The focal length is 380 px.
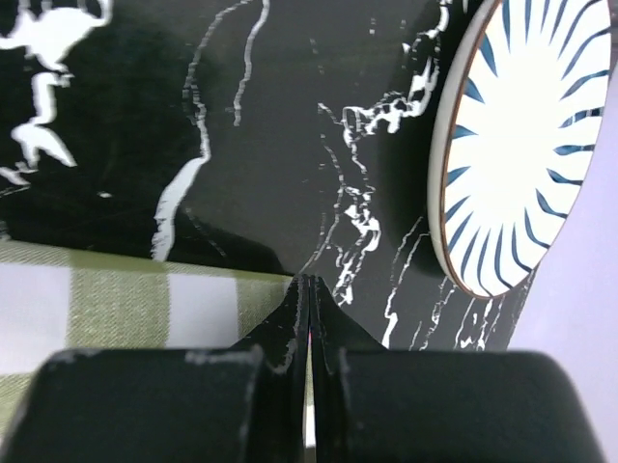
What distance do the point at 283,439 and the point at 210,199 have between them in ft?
0.280

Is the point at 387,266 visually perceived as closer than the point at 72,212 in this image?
No

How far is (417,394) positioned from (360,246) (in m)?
0.151

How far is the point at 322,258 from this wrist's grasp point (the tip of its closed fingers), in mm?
22

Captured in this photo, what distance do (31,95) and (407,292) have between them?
191 mm

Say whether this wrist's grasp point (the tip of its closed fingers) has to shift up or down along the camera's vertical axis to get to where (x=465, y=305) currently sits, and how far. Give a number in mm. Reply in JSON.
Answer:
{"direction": "down", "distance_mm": 32}

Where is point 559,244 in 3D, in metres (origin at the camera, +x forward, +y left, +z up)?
(0.380, -0.250, -0.009)

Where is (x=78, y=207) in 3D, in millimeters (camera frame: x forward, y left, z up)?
(103, 64, 8)

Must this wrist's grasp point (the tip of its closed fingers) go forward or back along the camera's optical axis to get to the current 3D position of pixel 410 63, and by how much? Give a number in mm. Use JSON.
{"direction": "forward", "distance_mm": 19}

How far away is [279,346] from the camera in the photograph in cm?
8.1

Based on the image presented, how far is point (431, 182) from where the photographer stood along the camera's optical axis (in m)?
0.181

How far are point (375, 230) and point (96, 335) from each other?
0.422 feet

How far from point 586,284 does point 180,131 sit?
401 millimetres

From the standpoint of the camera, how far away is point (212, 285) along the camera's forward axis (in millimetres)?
118

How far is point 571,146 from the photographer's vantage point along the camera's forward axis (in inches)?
11.24

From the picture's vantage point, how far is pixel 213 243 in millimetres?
132

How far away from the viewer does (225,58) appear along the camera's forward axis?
0.116 m

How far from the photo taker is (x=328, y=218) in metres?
0.163

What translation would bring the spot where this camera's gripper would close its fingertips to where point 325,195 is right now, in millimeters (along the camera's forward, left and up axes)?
(9, -7, 36)

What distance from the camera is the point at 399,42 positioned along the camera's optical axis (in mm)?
160

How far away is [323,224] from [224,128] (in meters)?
0.060

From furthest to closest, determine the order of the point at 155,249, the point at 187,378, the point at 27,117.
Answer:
1. the point at 155,249
2. the point at 27,117
3. the point at 187,378

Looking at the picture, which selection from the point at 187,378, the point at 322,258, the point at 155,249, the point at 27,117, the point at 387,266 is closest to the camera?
the point at 187,378

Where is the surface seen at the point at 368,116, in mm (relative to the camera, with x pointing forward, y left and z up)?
(161, -24, 51)

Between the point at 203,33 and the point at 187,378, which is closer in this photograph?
the point at 187,378

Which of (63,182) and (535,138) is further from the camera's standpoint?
(535,138)

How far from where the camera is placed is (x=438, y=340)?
264 mm
